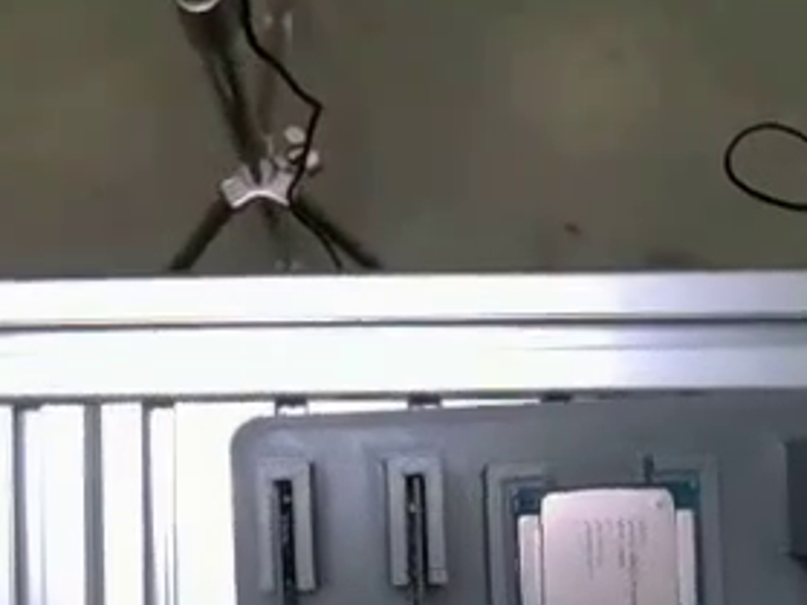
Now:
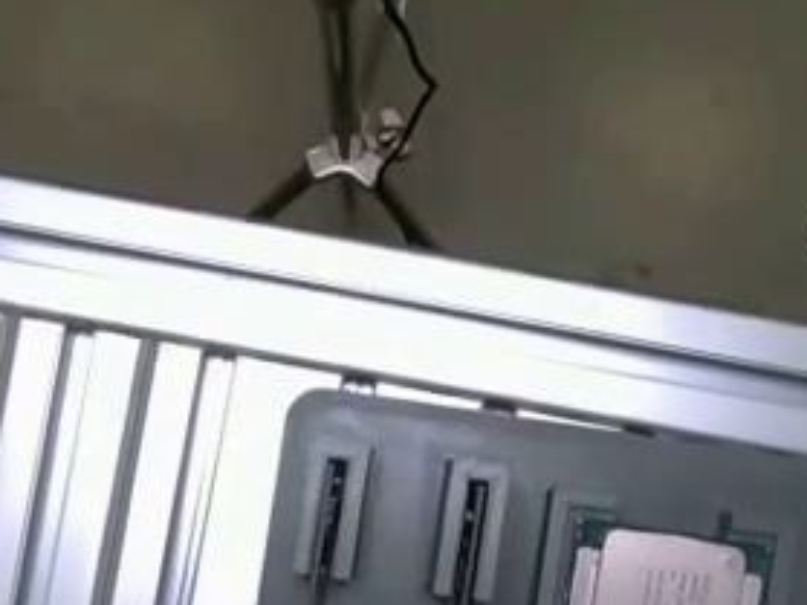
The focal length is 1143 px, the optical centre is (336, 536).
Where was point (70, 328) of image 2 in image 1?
[17, 407]
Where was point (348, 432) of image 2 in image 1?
[289, 453]
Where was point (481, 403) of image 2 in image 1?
[407, 402]
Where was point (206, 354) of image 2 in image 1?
[146, 406]
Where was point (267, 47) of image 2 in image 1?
[168, 88]
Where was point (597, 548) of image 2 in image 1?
[535, 514]
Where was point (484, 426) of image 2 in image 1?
[412, 423]
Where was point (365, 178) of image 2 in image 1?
[281, 197]
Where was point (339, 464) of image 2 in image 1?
[284, 484]
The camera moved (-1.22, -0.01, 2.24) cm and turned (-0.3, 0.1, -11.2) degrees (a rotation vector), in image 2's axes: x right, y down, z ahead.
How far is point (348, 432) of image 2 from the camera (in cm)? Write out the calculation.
In image 1: (289, 453)
Lens distortion: small
With the camera's turn undone = (289, 453) rotated by (0.3, -0.1, 11.2) degrees = (305, 439)
Disparity in x = 305 - 348 = -43 px
Pixels from centre = 305 - 336 = -31 px
Depth = (focal length × move right - pixels from centre × move ahead) / disparity = (1143 × (-1.22) - (-31) × 2.24) / (-43) = (-1394.46 - (-69.44)) / (-43) = -1325.02 / (-43) = 30.8 cm
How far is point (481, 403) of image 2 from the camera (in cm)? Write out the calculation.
In image 1: (407, 402)
Lens distortion: small
With the camera's turn undone = (407, 402) rotated by (0.3, -0.1, 11.2) degrees = (430, 412)
Disparity in x = 430 - 481 = -51 px
Pixels from centre = 430 - 336 = 94 px
Depth = (focal length × move right - pixels from centre × move ahead) / disparity = (1143 × (-1.22) - 94 × 2.24) / (-51) = (-1394.46 - 210.56) / (-51) = -1605.02 / (-51) = 31.5 cm
